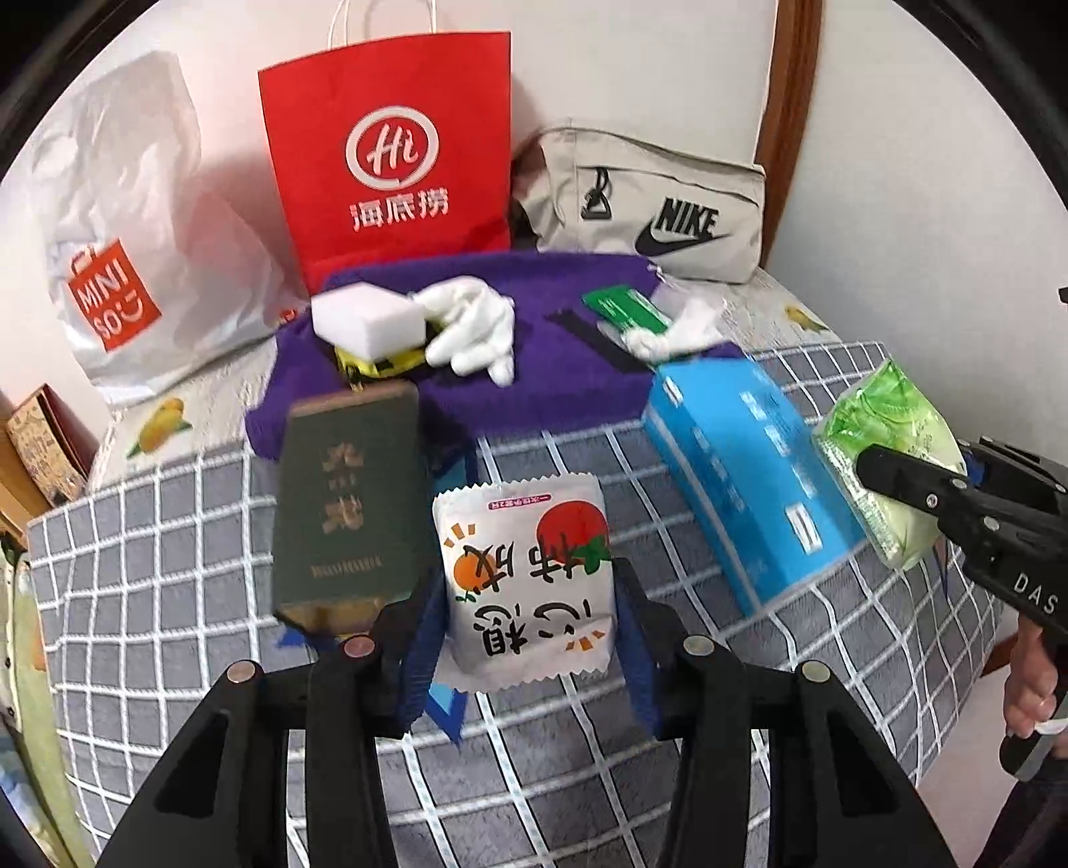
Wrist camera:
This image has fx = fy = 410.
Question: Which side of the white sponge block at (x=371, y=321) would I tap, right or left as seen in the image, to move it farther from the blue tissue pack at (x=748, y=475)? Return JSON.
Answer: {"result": "right"}

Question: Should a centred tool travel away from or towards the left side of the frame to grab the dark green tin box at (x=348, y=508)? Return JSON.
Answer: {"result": "towards"}

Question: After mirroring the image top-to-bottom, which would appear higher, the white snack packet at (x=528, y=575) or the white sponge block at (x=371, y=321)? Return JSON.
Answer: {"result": "the white snack packet"}

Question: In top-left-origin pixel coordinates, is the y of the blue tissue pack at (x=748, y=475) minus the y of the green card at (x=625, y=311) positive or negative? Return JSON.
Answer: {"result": "positive"}

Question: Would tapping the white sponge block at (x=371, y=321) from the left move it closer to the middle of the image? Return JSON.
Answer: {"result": "yes"}

